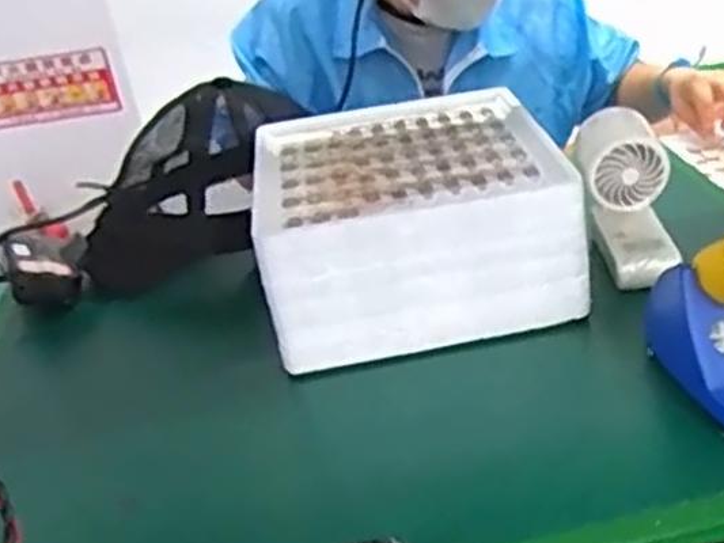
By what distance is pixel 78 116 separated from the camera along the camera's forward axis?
2.268 m

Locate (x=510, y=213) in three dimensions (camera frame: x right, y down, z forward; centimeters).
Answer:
(9.2, -3.5, 54.8)

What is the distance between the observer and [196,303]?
74.3 centimetres

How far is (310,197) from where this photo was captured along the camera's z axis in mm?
609

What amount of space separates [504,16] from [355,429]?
0.733 metres

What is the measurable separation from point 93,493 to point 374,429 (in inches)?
6.21

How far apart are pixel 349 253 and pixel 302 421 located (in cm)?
10.6

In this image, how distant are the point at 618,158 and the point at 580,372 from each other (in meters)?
0.164

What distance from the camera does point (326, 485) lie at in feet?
1.678

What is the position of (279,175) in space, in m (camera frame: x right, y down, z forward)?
(-0.054, -0.066, 0.651)

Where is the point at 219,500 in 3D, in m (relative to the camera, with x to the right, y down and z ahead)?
(-0.074, 0.124, 0.502)

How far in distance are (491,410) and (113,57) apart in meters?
1.782

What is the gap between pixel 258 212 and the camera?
596 millimetres

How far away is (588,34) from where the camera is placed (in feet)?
3.854

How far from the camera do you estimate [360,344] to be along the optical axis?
583mm

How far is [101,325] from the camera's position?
73.2 cm

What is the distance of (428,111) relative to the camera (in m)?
0.722

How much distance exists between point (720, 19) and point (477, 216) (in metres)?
1.709
